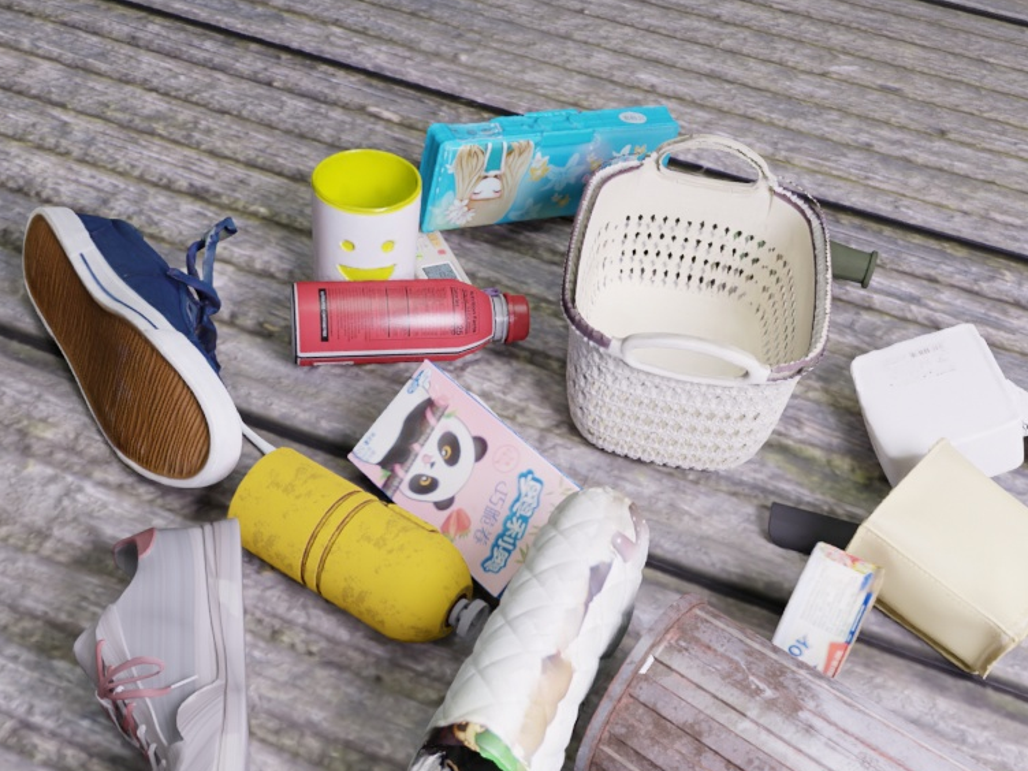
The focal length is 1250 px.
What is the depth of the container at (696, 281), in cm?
91.0
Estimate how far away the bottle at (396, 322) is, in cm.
93.5
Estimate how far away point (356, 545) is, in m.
0.732
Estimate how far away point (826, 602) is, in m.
0.732
